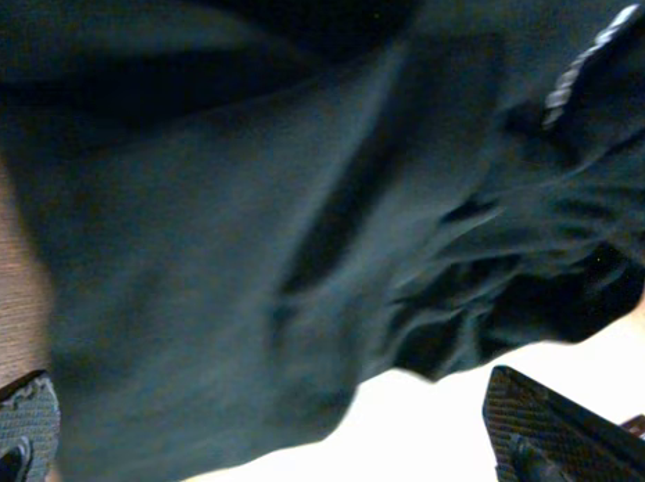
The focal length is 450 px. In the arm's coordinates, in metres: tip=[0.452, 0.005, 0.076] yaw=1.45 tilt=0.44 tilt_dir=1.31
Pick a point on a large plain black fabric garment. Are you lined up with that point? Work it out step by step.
Large plain black fabric garment: pixel (336, 168)
Going straight down, the gripper lands at: (174, 223)
Gap right in the picture ≈ 0.067 m
Gap up in the picture ≈ 0.010 m
Picture right, in the arm's axes = (cos(yaw), sin(yaw)) = (cos(1.45), sin(1.45)) = (0.121, 0.993)
Picture up, in the arm's axes = (-sin(yaw), cos(yaw)) = (-0.993, 0.121)
Move = gap right × picture right + gap up × picture up = 0.067 × (0.121, 0.993) + 0.010 × (-0.993, 0.121) = (-0.002, 0.068) m
Goal = tip + move = (0.452, 0.005) + (-0.002, 0.068) = (0.450, 0.073) m
Length of the move = √((-0.002)² + 0.068²) = 0.068 m
Lined up (within 0.02 m)? 0.068 ≥ 0.02, so no
